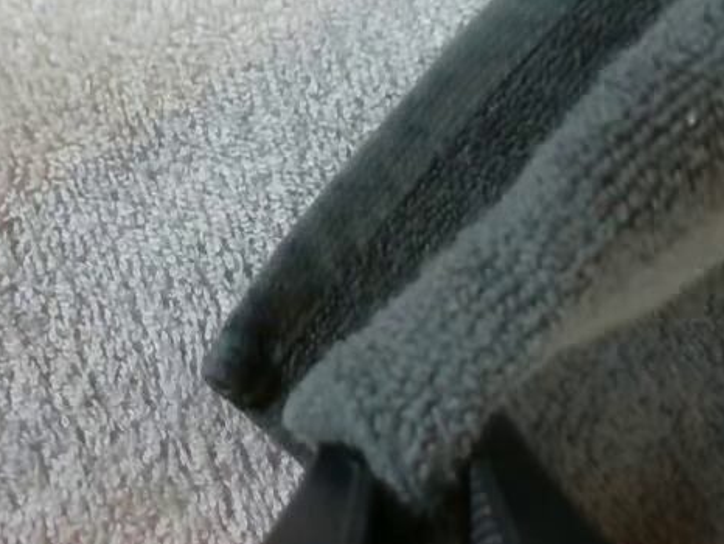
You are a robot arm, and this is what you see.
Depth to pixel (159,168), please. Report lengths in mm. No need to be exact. 223
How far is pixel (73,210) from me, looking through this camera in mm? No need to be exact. 222
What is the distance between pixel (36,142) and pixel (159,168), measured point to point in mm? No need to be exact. 29
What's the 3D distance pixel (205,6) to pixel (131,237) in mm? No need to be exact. 58
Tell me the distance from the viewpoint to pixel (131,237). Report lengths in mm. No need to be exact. 221
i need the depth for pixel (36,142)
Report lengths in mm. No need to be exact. 223
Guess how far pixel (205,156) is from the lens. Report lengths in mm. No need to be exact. 223
